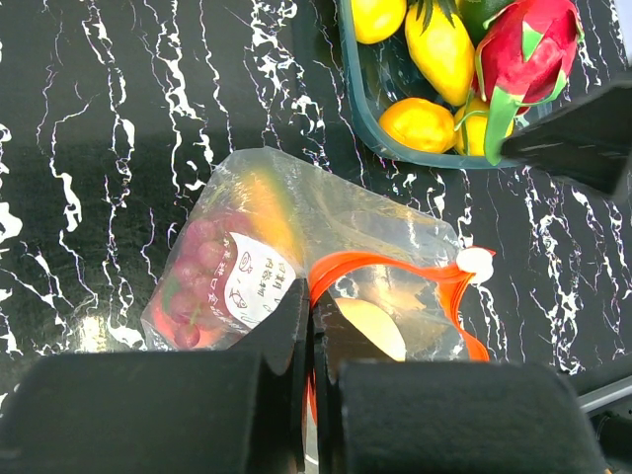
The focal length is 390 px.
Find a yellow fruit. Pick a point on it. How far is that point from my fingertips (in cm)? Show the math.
Where the fingertips would meet: pixel (312, 290), depth: about 14.9 cm
Yellow fruit: pixel (420, 123), depth: about 40.2 cm
Forward = object depth - fingertip depth = 40.2 - 14.9 = 25.3 cm
Right of the fingertips: about 10.9 cm
Down from the fingertips: about -14.1 cm
Total distance = sqrt(forward^2 + right^2 + down^2) = sqrt(25.3^2 + 10.9^2 + (-14.1)^2) = 30.9 cm
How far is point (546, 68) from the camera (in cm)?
36.3
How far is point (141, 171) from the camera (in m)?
0.36
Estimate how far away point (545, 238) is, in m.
0.52
